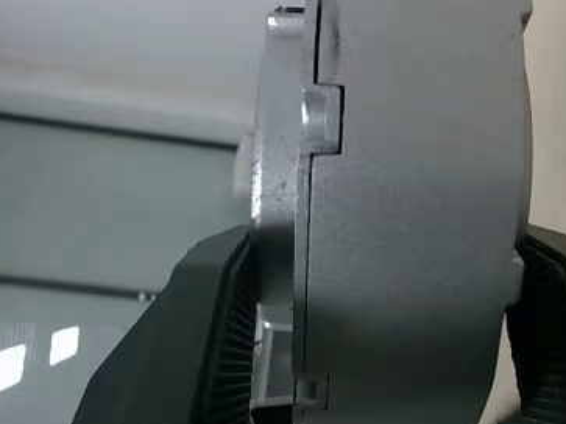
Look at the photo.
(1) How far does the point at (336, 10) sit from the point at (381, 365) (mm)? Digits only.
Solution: 50
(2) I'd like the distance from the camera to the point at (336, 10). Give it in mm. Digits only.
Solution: 84
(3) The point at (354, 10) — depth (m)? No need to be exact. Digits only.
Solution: 0.08
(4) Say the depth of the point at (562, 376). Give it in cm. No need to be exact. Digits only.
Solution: 8
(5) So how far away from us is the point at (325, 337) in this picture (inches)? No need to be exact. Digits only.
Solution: 3
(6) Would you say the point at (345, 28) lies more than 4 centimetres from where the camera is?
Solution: Yes.
